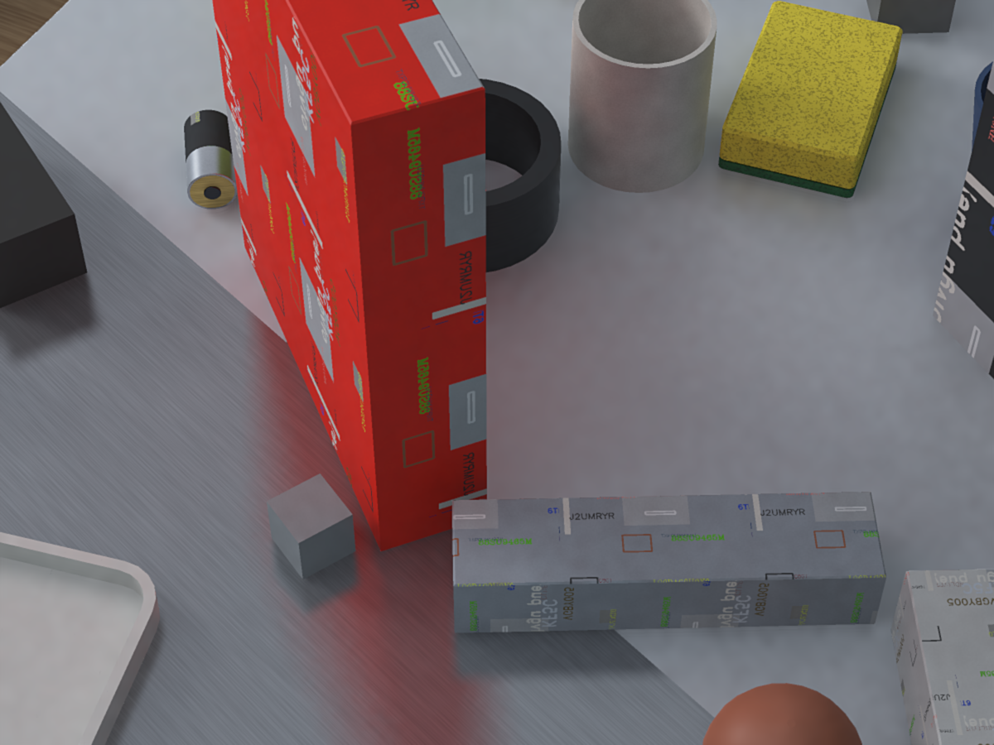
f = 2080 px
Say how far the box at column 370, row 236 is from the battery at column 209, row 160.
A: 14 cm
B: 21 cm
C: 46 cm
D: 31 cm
D
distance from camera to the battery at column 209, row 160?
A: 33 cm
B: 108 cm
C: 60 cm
B
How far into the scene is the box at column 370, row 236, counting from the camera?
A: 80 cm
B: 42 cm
A
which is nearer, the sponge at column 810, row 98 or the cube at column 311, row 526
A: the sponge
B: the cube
B
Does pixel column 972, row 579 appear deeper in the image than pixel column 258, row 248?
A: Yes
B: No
B
